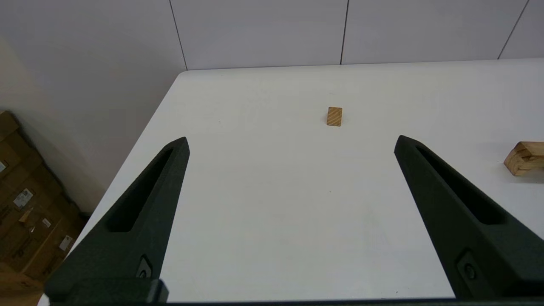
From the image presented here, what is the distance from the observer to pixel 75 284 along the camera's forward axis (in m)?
0.06

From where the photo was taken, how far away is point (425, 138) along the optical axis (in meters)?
0.47

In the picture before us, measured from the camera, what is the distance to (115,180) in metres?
0.41

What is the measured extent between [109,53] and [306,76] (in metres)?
0.50

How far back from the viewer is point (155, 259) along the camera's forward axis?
0.260ft

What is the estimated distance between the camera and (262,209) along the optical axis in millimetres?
363

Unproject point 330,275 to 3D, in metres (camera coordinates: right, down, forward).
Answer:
(0.058, 0.127, 0.292)

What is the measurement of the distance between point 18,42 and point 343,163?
84.2 cm

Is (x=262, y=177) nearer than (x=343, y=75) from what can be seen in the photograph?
Yes

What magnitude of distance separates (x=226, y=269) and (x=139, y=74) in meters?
0.63

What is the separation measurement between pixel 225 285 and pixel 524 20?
0.85m

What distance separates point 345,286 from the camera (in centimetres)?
28.3

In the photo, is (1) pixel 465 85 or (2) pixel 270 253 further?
(1) pixel 465 85

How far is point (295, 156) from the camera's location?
1.447 feet

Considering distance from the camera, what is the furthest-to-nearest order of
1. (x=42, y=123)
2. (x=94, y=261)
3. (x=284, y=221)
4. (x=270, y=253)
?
(x=42, y=123)
(x=284, y=221)
(x=270, y=253)
(x=94, y=261)

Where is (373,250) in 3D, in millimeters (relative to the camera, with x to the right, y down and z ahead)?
(111, 107, 313)

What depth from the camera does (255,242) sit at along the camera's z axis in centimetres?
32.5

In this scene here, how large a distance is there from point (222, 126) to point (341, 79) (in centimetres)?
31.3

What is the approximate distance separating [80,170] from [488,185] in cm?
119.5

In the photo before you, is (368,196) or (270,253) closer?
(270,253)

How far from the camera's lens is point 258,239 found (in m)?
0.33

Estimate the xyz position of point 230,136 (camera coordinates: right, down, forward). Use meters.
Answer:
(-0.081, -0.036, 0.487)

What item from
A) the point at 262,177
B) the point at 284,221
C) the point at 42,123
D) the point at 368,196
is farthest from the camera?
the point at 42,123
